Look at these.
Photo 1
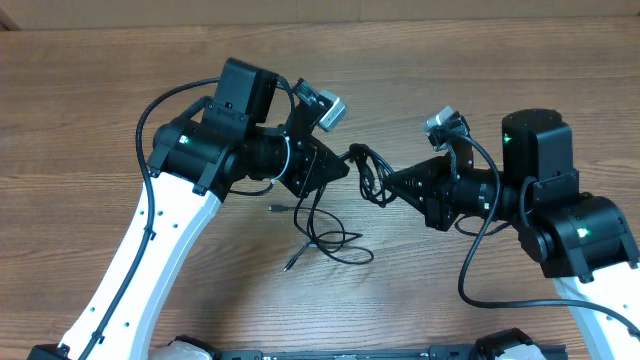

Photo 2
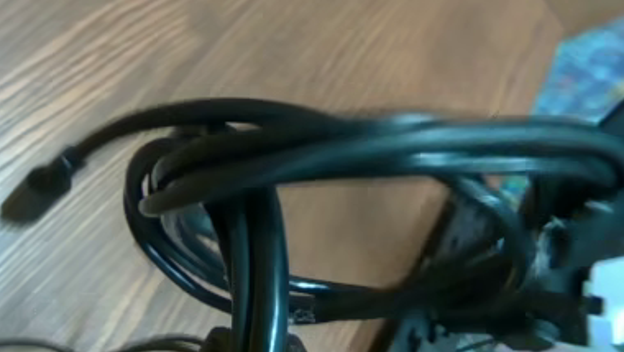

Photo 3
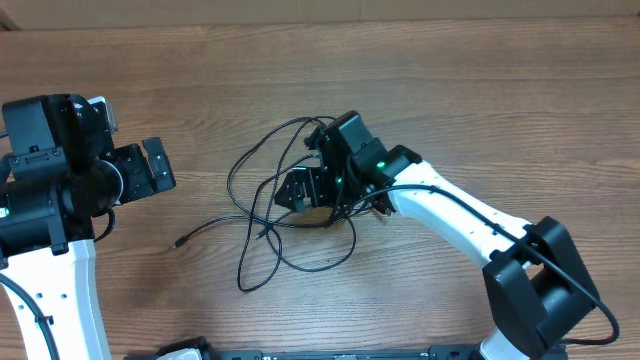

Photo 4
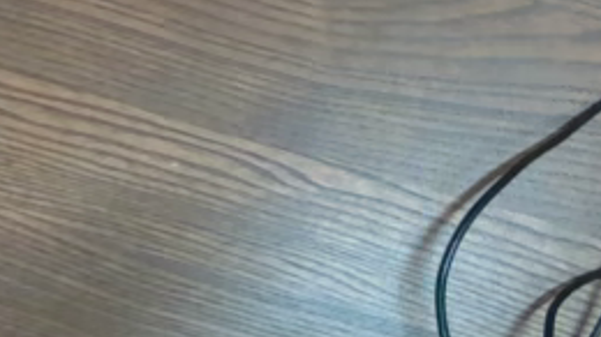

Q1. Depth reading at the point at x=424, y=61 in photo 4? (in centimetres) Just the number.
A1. 41.9

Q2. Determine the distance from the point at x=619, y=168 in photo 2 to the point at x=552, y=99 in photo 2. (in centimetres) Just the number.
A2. 96.7

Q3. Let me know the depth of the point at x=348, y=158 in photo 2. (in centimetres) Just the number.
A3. 7.8

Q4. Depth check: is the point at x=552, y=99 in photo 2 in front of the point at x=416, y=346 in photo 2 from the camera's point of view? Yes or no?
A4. no

